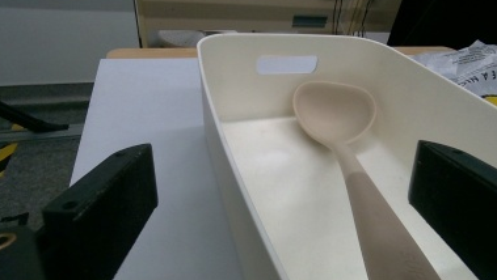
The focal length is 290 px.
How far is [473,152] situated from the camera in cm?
21.5

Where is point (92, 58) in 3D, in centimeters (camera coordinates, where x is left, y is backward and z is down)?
(73.3, -133.9, -38.5)

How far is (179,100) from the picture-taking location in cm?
34.2

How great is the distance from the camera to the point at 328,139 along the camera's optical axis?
28.4 cm

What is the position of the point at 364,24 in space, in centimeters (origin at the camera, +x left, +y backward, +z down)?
(-68.1, -165.6, -68.5)

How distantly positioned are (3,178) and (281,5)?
1404mm

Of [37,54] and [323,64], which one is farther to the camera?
[37,54]

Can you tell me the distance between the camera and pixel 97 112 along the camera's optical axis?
0.307m

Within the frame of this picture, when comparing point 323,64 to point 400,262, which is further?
point 323,64

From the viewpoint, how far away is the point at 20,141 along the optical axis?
3.696 ft

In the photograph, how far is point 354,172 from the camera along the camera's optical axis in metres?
0.170

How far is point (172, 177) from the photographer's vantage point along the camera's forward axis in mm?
246

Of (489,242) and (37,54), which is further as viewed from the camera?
(37,54)

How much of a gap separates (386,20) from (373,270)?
193.4cm

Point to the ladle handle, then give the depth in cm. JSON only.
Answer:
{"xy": [386, 236], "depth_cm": 9.7}

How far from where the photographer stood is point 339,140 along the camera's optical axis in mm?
274

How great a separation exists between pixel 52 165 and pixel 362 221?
1.203 m

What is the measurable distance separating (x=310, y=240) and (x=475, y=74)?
470mm
